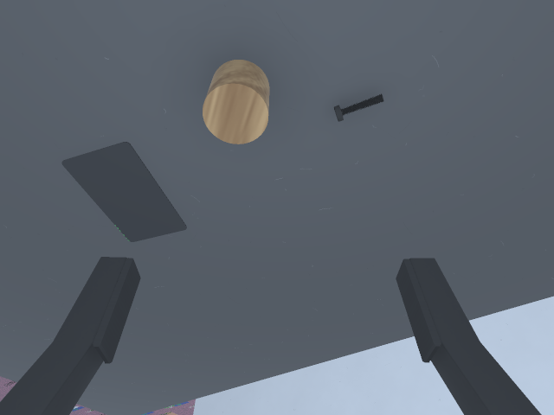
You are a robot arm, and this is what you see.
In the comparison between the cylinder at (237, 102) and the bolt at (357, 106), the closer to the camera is the cylinder.
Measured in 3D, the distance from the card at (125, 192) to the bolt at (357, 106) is 17.4 centimeters.
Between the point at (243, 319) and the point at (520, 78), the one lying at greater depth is the point at (243, 319).
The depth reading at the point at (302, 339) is 40.6 centimeters.
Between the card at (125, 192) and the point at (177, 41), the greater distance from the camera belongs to the card at (125, 192).
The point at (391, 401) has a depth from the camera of 53.0 centimeters.
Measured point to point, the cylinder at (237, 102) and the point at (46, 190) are 17.6 centimeters apart.
